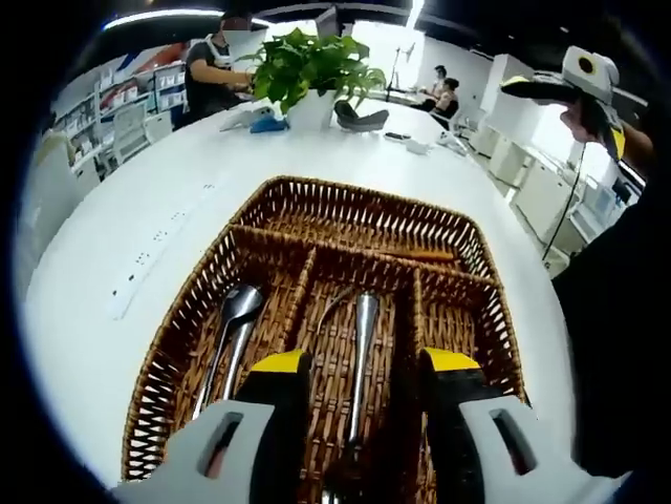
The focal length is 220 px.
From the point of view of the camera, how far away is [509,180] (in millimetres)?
2700

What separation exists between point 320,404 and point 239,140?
601 millimetres

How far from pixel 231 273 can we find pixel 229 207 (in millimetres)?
132

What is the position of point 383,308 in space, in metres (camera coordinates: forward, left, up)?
(0.188, -0.023, -0.043)

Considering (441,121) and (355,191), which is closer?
(355,191)

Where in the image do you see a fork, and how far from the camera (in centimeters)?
[363,347], 15.8 centimeters

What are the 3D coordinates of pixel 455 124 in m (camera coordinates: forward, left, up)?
(2.167, -1.223, 1.655)

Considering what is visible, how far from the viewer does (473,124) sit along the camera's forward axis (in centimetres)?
355.9

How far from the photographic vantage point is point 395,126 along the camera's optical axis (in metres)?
0.737

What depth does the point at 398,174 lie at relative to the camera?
40.1 cm

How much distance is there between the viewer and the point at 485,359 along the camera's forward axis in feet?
0.520

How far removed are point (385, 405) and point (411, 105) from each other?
129.78 inches

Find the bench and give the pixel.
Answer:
(126,211)

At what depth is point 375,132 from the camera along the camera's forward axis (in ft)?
2.006

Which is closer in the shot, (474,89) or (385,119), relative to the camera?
(385,119)

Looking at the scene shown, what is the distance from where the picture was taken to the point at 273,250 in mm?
180

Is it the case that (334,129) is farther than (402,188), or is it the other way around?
(334,129)

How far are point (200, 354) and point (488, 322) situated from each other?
9.71 inches

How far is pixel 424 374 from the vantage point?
0.100m
